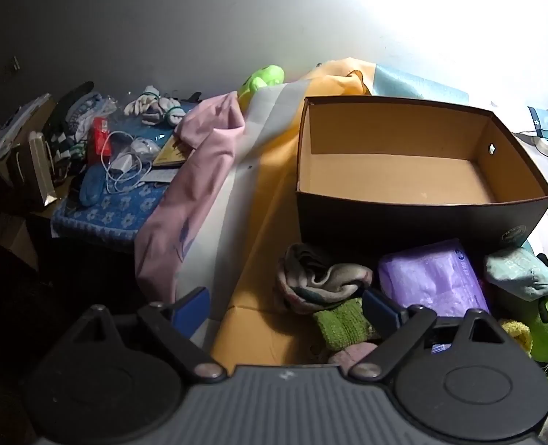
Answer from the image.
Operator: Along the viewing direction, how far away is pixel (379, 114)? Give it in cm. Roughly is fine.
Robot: 37
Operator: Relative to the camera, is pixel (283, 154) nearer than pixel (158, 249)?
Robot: no
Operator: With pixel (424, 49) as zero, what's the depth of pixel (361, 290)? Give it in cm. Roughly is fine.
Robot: -19
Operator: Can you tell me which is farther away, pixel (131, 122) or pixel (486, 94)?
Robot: pixel (131, 122)
